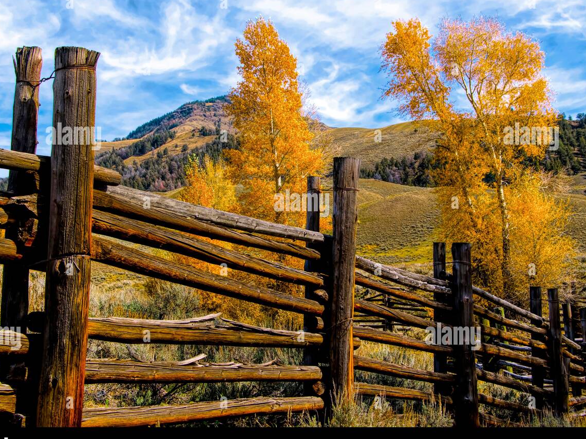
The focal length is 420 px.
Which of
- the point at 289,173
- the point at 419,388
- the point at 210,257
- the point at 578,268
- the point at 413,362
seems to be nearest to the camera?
the point at 210,257

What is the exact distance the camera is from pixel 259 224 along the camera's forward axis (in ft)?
10.6

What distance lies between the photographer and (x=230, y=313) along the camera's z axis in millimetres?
12108

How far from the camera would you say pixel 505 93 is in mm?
18140

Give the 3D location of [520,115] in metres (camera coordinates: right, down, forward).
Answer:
(9.68, -4.43, 17.99)

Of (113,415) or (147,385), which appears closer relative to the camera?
(113,415)

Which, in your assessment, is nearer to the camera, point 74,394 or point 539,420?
point 74,394

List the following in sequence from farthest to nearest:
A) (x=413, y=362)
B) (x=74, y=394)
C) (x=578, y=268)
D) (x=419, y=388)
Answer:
(x=578, y=268)
(x=413, y=362)
(x=419, y=388)
(x=74, y=394)

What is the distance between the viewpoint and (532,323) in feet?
19.1

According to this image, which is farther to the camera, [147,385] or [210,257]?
[147,385]

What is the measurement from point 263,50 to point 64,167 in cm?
1400

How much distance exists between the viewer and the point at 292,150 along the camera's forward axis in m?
14.3

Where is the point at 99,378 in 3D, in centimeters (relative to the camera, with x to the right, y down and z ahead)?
(-109, 90, 241)

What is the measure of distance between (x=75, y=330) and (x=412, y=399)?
11.3 feet

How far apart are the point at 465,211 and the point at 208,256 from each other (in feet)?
56.3

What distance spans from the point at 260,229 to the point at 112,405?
212cm

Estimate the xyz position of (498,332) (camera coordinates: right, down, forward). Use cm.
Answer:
(253, 139, 515)

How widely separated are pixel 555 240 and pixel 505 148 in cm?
488

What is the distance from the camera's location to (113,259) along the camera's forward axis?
2.51m

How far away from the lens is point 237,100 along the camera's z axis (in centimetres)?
1490

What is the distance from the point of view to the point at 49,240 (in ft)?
7.48

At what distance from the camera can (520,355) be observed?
218 inches

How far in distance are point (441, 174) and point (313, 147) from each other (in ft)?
19.8
